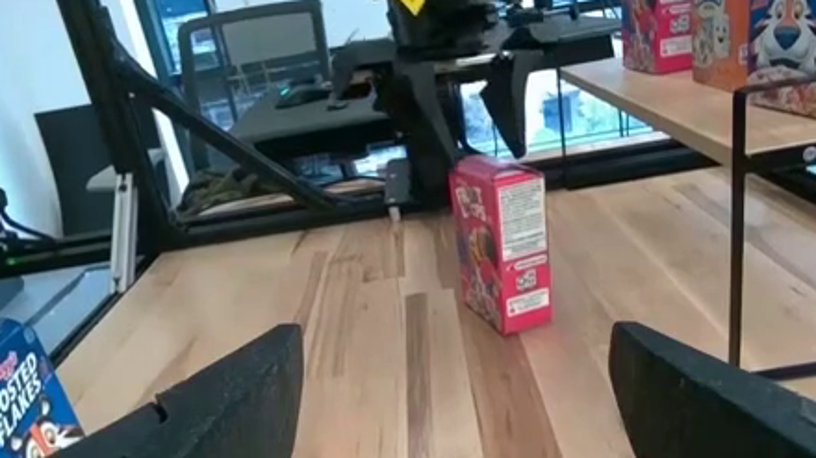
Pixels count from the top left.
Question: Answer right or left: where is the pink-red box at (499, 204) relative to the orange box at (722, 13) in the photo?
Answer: left

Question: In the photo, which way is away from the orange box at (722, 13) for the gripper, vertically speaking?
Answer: down

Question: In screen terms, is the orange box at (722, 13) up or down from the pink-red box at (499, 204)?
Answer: up

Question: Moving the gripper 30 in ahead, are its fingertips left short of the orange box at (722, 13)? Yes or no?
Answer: No.

